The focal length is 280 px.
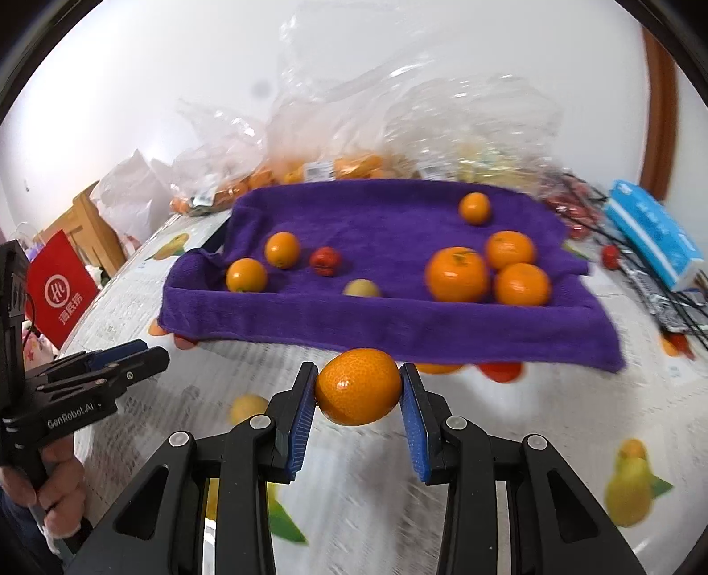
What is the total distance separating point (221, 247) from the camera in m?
0.27

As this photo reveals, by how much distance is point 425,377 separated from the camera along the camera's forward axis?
158 millimetres

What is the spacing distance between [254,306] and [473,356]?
0.476 feet

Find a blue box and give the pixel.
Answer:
[652, 234]

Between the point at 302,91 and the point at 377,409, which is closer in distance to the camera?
the point at 377,409

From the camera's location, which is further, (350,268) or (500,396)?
(350,268)

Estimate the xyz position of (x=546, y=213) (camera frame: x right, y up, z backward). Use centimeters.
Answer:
(21.7, 8.8, -24.7)

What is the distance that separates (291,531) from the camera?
0.303ft

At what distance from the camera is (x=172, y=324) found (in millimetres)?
205

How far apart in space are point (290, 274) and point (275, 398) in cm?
16.2

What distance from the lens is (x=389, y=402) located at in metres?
0.10

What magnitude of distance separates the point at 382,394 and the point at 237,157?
0.34 metres

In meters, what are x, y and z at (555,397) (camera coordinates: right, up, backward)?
(0.127, -0.068, -0.128)

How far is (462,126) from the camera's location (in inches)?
10.00

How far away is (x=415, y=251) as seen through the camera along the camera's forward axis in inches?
9.72

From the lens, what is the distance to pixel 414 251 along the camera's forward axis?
24.7cm

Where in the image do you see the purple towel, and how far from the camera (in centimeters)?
[389,319], 15.7 centimeters

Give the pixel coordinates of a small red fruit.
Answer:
(325,262)

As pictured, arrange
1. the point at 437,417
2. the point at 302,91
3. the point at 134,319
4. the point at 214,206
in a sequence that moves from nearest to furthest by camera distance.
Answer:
the point at 437,417 < the point at 302,91 < the point at 134,319 < the point at 214,206

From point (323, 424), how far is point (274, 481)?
8.1 cm

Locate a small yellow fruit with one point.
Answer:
(249,409)

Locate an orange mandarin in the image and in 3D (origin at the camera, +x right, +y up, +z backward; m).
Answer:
[359, 386], at (0.002, -0.038, -0.099)

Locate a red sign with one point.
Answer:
(59, 287)
